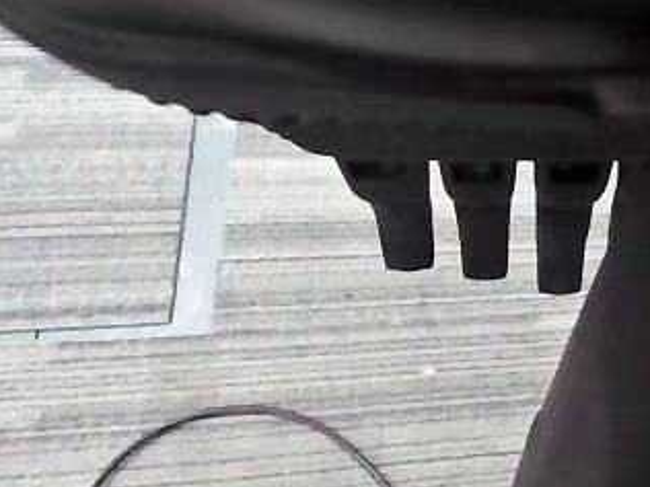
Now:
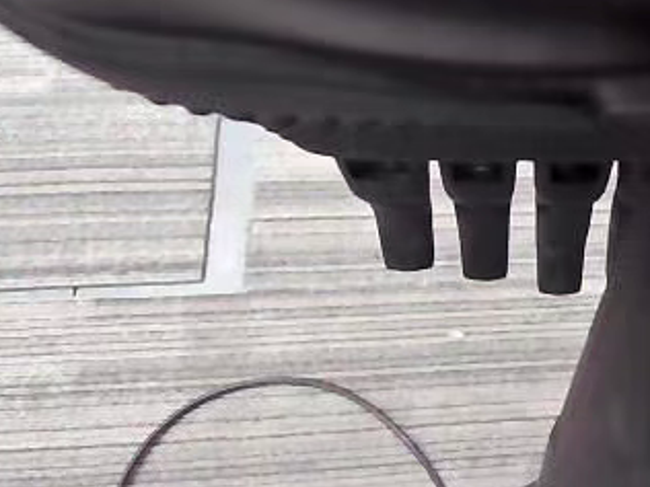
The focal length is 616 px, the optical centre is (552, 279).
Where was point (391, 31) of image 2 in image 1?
on the gripper
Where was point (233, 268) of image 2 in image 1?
moved
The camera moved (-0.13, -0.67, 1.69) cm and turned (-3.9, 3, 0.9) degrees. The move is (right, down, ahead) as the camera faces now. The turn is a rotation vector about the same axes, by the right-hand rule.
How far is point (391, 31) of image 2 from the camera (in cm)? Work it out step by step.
Match in image 1: it moves with the camera, so can't triangulate
Depth ≈ 5.2 cm
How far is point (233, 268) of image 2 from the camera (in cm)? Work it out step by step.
Match in image 1: it moved, so can't triangulate
Depth ≈ 5.3 cm
